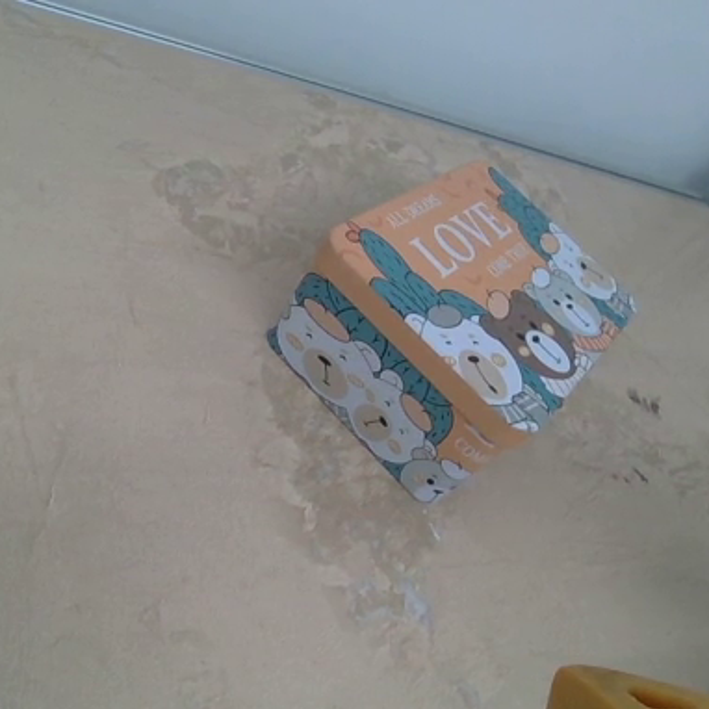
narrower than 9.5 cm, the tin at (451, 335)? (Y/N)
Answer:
N
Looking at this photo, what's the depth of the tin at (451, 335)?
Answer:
32.3 cm
